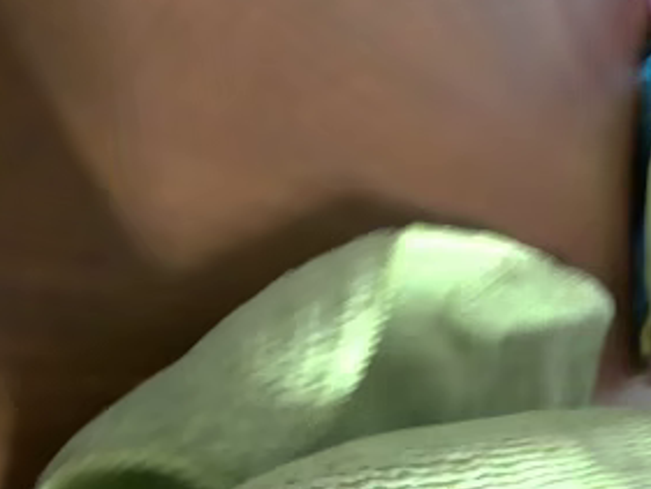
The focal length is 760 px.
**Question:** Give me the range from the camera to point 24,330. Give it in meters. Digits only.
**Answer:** 0.112

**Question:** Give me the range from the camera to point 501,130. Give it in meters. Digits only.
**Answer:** 0.268

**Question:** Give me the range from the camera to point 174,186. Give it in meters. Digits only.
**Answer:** 0.138

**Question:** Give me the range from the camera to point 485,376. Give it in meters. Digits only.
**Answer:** 0.251

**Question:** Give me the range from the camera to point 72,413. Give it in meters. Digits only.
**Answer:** 0.120

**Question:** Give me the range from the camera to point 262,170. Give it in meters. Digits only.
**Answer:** 0.160

